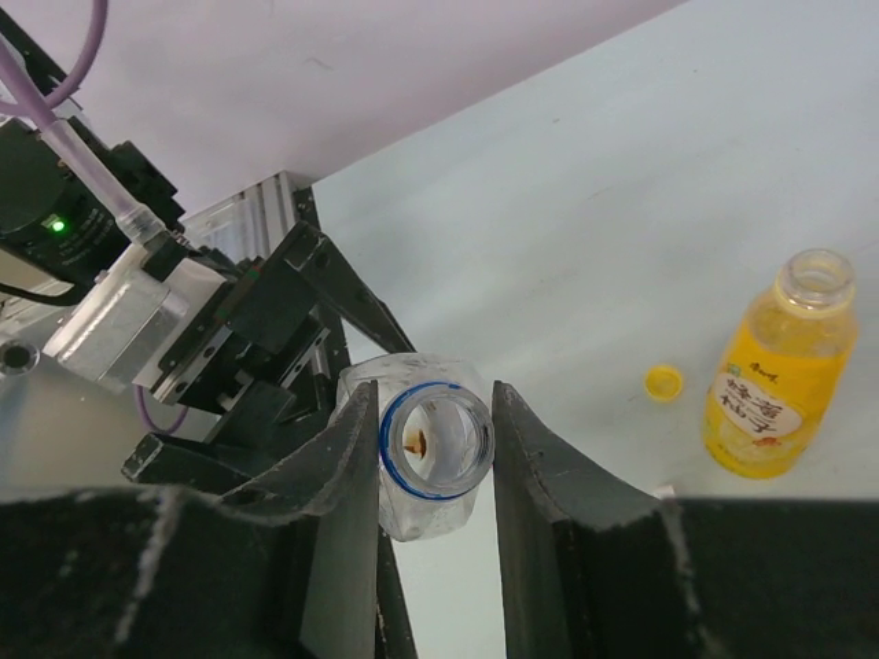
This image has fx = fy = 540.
Rotate the picture 90 degrees anticlockwise: which edge, top or bottom, is the yellow bottle at <789, 350> now closer to?
Top.
If the yellow cap at <664, 380> were shoved to the left across the picture, would it head toward the middle or the edge?
The middle.
